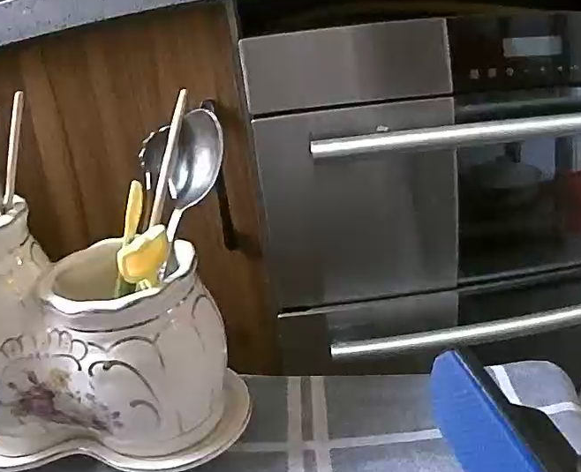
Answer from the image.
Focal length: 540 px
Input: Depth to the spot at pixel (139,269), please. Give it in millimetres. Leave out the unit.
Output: 225
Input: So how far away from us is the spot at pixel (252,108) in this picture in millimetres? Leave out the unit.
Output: 510
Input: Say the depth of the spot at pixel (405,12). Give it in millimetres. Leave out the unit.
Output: 507
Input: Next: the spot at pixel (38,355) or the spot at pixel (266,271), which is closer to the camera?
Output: spot at pixel (38,355)
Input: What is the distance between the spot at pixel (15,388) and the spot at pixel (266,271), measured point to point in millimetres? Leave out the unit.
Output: 354
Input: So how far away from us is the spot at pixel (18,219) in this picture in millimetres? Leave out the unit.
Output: 248
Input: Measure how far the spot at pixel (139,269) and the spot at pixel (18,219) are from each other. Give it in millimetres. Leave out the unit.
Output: 78
